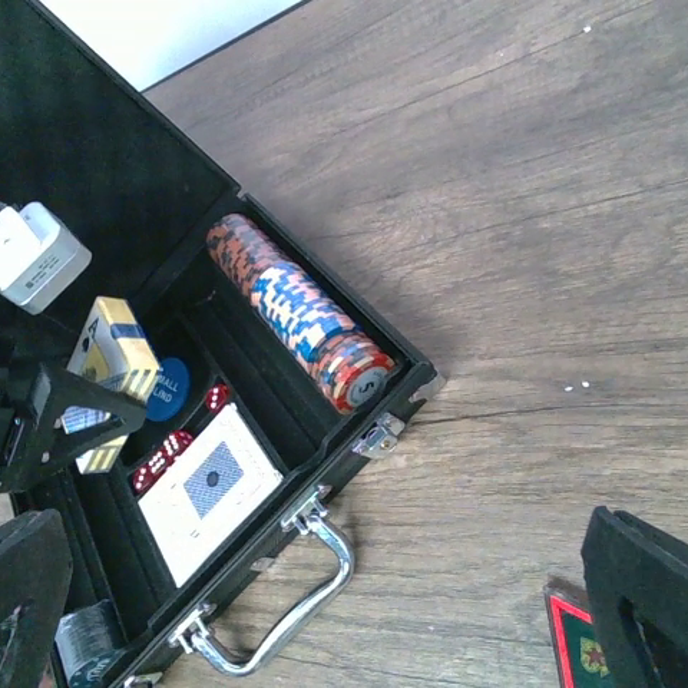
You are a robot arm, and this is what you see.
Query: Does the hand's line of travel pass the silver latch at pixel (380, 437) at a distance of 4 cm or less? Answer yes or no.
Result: no
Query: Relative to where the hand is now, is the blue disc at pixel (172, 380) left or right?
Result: left
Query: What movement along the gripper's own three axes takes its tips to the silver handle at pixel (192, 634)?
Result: left: 7.1 cm, then down: 20.1 cm, then forward: 13.6 cm
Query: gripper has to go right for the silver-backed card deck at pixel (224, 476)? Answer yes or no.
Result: no
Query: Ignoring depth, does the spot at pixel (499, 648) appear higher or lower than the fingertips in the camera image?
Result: lower
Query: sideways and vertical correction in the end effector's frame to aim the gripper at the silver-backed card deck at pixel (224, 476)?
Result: left: 5.8 cm, then down: 13.8 cm
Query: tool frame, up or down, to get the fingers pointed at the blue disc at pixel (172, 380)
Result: down
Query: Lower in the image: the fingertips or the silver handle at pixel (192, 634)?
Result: the silver handle at pixel (192, 634)
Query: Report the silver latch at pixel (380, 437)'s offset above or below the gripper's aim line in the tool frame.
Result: down: 9.1 cm
